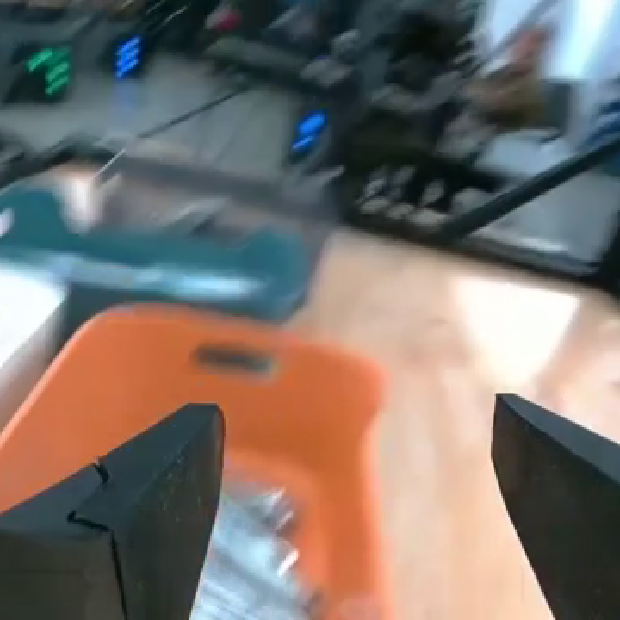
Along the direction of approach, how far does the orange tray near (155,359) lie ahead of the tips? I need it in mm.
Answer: ~169 mm.
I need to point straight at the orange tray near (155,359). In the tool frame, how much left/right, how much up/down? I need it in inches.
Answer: Left 3.5 in / down 2.6 in.
